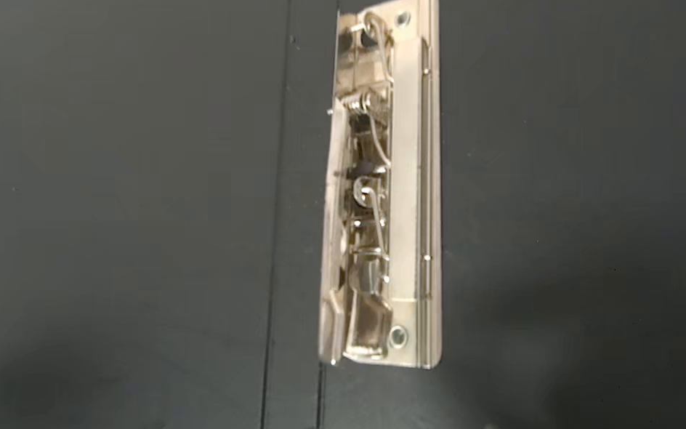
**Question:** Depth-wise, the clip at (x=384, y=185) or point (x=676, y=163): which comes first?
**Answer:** point (x=676, y=163)

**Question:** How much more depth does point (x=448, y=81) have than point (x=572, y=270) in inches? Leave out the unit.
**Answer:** 0.9

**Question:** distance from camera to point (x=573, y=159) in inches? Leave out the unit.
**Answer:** 4.5

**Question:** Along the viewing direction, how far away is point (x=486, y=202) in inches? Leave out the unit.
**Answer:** 4.9

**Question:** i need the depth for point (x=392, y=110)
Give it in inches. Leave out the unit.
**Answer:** 5.6

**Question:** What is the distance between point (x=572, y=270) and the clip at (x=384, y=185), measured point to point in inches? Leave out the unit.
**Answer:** 2.2

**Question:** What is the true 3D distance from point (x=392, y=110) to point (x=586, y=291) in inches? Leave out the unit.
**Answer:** 2.8

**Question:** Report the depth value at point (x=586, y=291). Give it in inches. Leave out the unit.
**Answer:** 4.3

